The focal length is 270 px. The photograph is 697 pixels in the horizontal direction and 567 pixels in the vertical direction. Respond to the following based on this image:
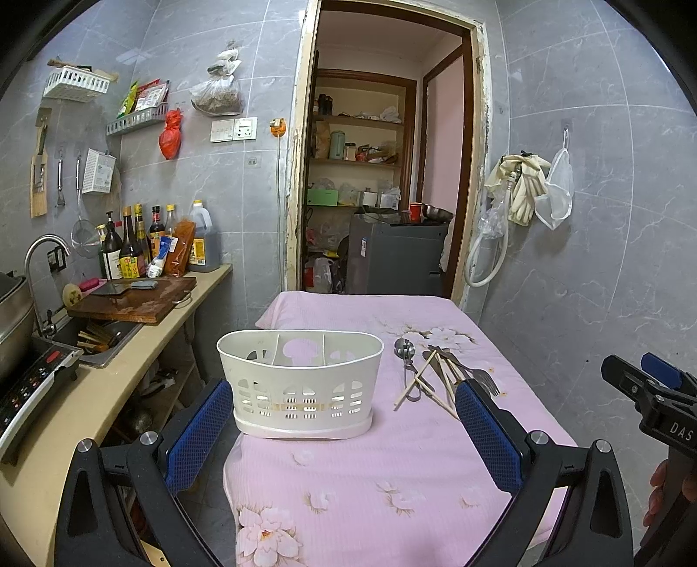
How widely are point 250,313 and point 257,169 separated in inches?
21.78

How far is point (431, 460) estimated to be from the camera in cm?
27.9

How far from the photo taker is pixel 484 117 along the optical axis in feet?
2.548

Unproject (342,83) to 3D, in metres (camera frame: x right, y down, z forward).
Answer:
(-0.017, -1.835, 1.680)

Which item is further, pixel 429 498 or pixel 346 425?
pixel 346 425

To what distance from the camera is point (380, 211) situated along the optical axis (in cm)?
193.8

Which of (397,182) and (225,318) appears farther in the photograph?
(397,182)

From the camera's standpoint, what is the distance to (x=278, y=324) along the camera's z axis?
1.888ft

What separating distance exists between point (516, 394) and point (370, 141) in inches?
86.85

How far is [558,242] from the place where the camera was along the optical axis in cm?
63.5

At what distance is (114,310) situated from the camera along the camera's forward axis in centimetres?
48.9

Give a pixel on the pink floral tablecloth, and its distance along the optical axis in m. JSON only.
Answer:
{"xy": [370, 480], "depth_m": 0.251}

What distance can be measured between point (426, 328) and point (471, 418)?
54.5cm

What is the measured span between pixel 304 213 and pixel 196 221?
443mm

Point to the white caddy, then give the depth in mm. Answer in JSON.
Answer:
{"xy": [301, 384], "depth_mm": 270}

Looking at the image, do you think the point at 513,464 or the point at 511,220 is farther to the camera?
the point at 511,220

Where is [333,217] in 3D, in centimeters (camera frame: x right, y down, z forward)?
(-8.8, -71.5, 213.3)

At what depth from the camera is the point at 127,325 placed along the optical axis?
1.560 feet

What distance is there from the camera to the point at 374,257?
1.356 metres
